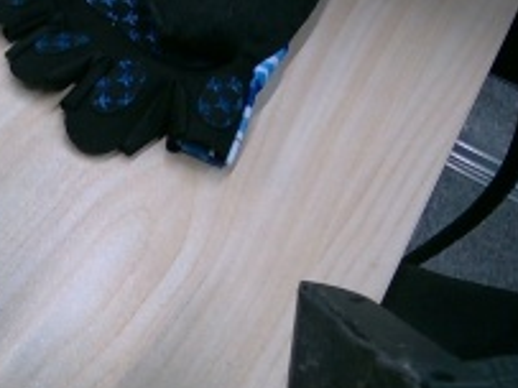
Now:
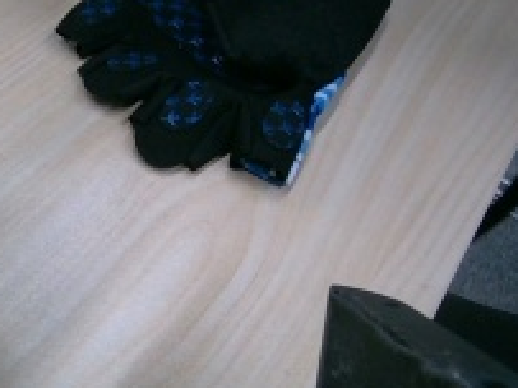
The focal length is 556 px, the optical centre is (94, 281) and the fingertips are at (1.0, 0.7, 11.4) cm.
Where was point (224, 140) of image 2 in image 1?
[160, 121]
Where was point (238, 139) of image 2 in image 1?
[174, 119]
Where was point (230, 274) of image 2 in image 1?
[169, 263]
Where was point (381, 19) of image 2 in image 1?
out of view
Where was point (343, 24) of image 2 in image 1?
out of view
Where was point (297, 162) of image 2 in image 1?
[237, 140]
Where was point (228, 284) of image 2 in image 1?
[167, 274]
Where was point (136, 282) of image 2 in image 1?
[68, 277]
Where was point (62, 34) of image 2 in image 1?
out of view
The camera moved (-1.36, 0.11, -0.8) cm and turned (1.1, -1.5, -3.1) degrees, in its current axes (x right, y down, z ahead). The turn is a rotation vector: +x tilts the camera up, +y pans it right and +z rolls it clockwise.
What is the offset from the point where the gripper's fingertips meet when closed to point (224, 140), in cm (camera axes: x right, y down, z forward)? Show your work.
Match in image 1: (160, 121)
Lens distortion: small
Corrected for the turn = (160, 121) rotated by (-1.1, 1.5, 3.1) degrees = (183, 136)
Shift in x = 183 - 224 = -41 px
Pixels from centre = 183 - 94 = 89 px
Depth = (focal length × move right - pixels from centre × move ahead) / shift = (556 × (-1.36) - 89 × (-0.8)) / (-41) = (-756.16 - (-71.2)) / (-41) = -684.96 / (-41) = 16.7 cm
Right of the camera = (x - centre x) × depth / focal length = (224 - 94) × 16.7 / 556 = 3.9 cm
Down from the camera = (y - centre y) × depth / focal length = (140 - 281) × 16.7 / 556 = -4.2 cm
Offset = (right, down, depth) - fingertips = (3.9, -4.2, 16.7) - (1.0, 0.7, 11.4) = (2.9, -4.9, 5.3) cm
Between the fingers? no
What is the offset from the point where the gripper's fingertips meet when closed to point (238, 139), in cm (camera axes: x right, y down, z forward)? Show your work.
Match in image 1: (174, 119)
Lens distortion: small
Corrected for the turn = (174, 119) rotated by (-1.1, 1.5, 3.1) degrees = (197, 135)
Shift in x = 197 - 238 = -41 px
Pixels from centre = 197 - 94 = 103 px
Depth = (focal length × move right - pixels from centre × move ahead) / shift = (556 × (-1.36) - 103 × (-0.8)) / (-41) = (-756.16 - (-82.4)) / (-41) = -673.76 / (-41) = 16.4 cm
Right of the camera = (x - centre x) × depth / focal length = (238 - 94) × 16.4 / 556 = 4.2 cm
Down from the camera = (y - centre y) × depth / focal length = (139 - 281) × 16.4 / 556 = -4.2 cm
Offset = (right, down, depth) - fingertips = (4.2, -4.2, 16.4) - (1.0, 0.7, 11.4) = (3.2, -4.9, 5.0) cm
Between the fingers? no
